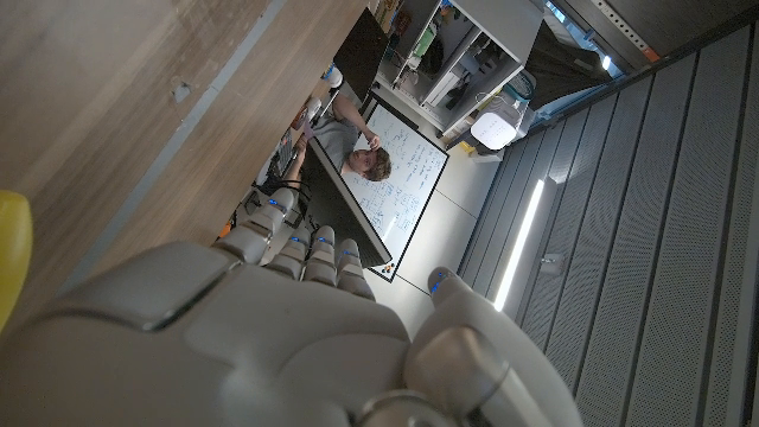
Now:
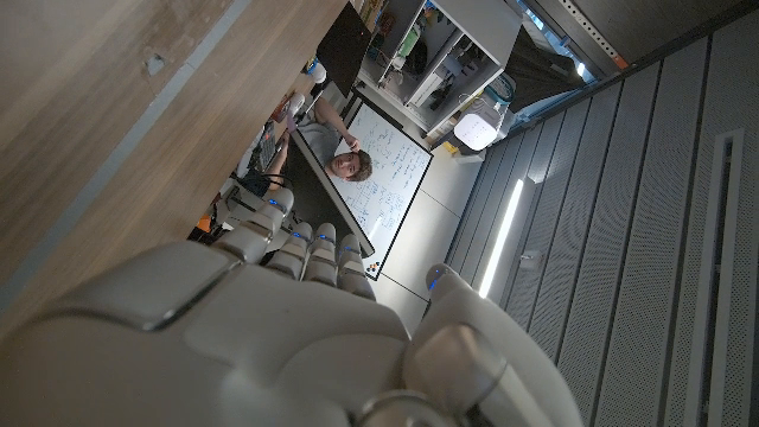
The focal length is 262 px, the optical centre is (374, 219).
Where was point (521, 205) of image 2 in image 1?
[541, 207]
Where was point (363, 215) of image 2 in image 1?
[378, 216]
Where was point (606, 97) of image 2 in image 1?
[635, 92]
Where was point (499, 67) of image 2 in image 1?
[519, 64]
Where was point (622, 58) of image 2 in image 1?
[653, 51]
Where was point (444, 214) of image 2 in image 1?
[460, 215]
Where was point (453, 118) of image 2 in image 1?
[470, 117]
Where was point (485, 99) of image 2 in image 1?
[504, 97]
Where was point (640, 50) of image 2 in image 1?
[674, 41]
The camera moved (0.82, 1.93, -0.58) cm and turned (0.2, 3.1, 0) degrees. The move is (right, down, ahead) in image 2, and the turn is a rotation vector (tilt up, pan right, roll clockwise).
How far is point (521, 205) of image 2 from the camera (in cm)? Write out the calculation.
Match in image 1: (541, 207)
Lens distortion: small
Without the rotation = (541, 207) rotated by (-0.2, -3.1, 0) degrees = (522, 208)
Shift in y = 208 - 205 = 3 px, too small to triangulate
Depth: about 197.0 cm
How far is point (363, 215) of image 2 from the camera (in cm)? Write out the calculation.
Match in image 1: (378, 216)
Lens distortion: small
Without the rotation = (378, 216) rotated by (-0.2, -3.1, 0) degrees = (364, 217)
Shift in y = 217 - 215 = 2 px, too small to triangulate
Depth: about 217.4 cm
